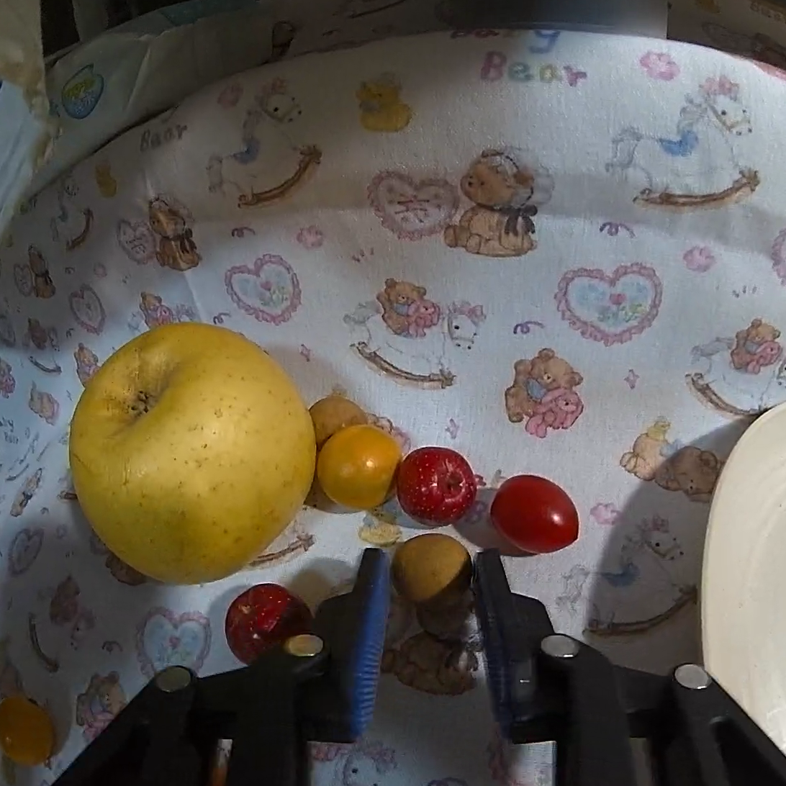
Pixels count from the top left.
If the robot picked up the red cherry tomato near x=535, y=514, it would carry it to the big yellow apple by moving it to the left in the frame.
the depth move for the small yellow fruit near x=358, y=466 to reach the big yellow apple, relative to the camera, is closer
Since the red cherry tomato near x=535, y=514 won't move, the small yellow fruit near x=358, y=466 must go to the right in the image to meet it.
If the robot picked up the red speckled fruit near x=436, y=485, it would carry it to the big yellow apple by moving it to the left in the frame.
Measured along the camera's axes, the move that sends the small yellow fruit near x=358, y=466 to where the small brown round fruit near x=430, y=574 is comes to 0.9 in right, 1.1 in down and 1.0 in back.
